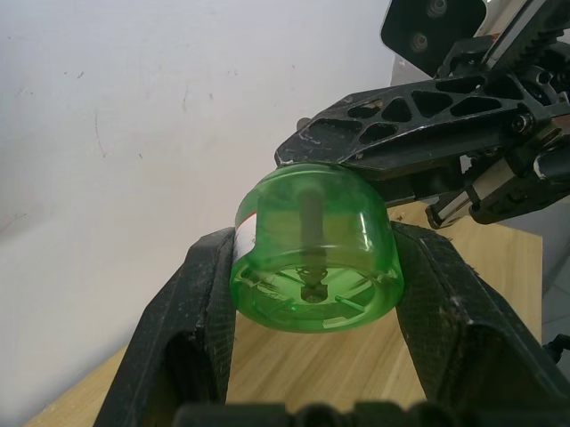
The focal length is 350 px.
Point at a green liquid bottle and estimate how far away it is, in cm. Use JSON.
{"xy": [315, 269], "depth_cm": 7.4}
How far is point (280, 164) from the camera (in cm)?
9.2
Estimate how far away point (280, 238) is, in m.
0.074
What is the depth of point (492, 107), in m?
0.101
